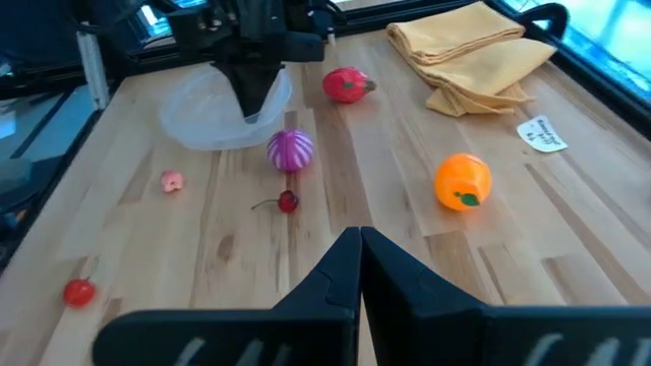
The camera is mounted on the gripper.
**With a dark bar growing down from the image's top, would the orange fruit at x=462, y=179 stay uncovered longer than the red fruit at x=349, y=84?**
yes

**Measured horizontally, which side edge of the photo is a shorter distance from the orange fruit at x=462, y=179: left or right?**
right

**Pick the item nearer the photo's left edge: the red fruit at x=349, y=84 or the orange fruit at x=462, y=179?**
the red fruit

